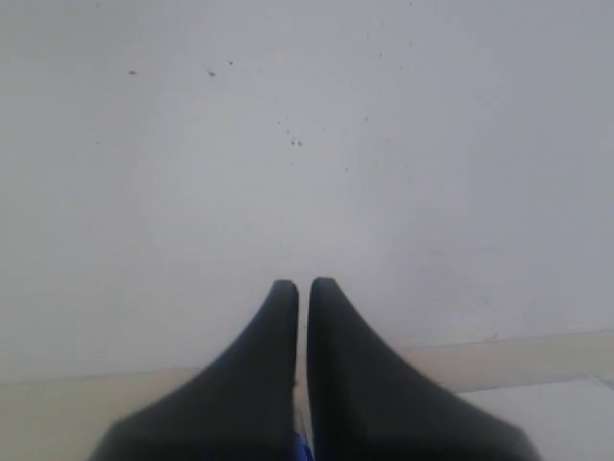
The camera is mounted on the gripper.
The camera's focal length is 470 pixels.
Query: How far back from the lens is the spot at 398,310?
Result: Approximately 69.4 centimetres
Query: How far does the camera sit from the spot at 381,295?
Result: Approximately 68.5 centimetres
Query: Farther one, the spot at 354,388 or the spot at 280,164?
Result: The spot at 280,164
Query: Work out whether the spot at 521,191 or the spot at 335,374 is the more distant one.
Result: The spot at 521,191
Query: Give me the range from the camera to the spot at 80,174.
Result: Approximately 60.7 centimetres
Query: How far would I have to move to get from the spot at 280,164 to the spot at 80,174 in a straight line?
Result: Approximately 25.5 centimetres
